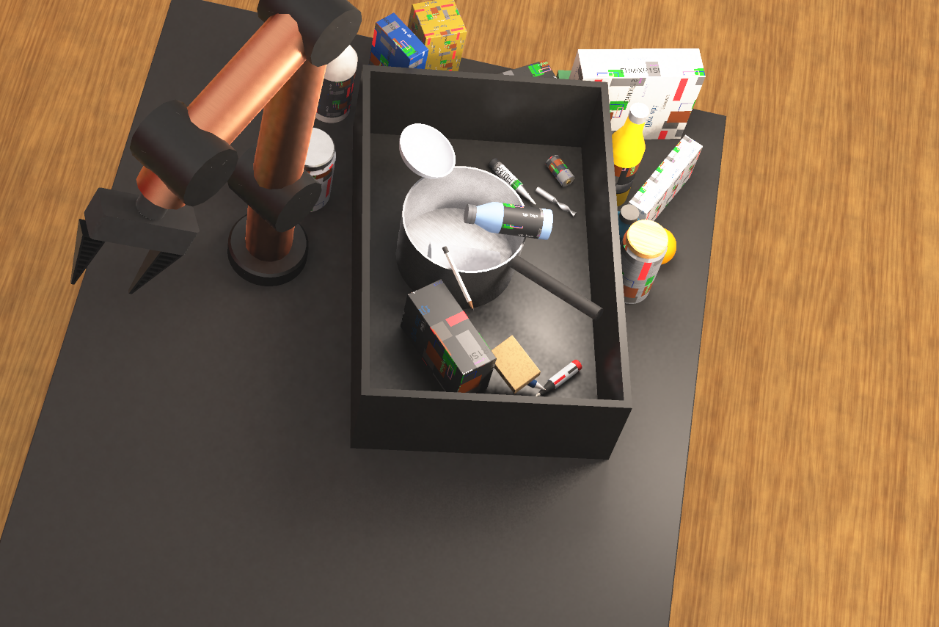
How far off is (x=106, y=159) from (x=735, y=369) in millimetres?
1414

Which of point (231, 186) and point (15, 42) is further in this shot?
point (15, 42)

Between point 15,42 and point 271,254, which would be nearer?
point 271,254

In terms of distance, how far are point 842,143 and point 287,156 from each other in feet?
6.587

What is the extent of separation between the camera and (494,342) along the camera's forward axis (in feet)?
10.154

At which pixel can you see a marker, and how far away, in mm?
(561, 377), 3059 mm

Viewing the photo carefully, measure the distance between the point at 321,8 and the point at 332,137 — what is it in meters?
0.666

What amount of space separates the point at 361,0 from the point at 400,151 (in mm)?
1529

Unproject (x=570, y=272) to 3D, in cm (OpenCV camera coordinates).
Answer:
(16.4, -6.7, 318.4)

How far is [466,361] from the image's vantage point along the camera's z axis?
2956mm

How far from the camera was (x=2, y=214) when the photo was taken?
13.374ft

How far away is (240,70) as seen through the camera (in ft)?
8.480

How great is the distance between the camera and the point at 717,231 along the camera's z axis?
14.177 feet

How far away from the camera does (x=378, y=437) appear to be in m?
2.937

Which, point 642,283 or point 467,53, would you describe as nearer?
point 642,283

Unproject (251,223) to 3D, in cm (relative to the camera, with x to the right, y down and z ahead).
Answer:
(-33.6, -13.8, 301.0)

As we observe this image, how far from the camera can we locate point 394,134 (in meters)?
3.273

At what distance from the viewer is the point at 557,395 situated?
3.062m
